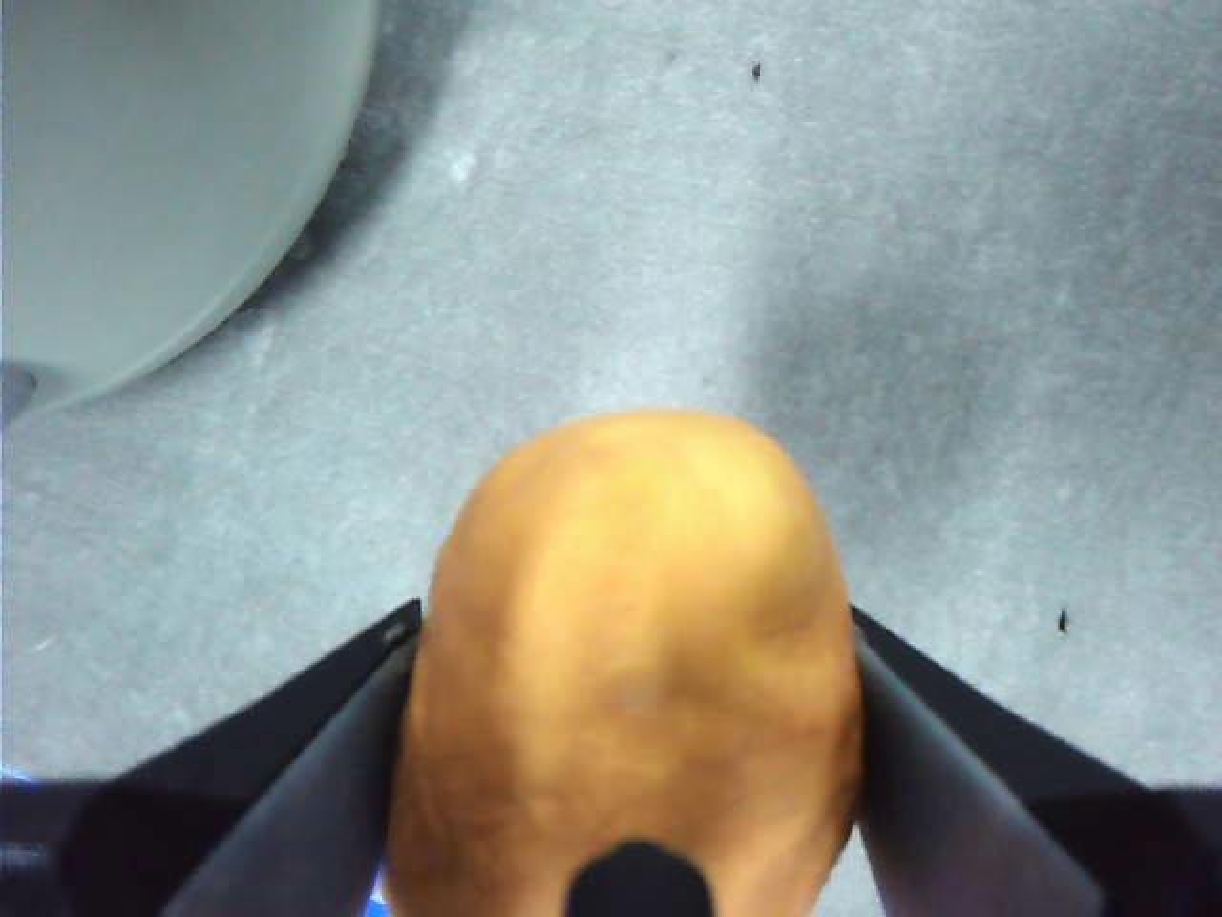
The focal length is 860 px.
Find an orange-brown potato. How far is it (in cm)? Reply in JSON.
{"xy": [638, 663], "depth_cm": 8.6}
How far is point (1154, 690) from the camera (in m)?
0.22
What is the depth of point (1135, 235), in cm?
22.0
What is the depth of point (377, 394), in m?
0.26
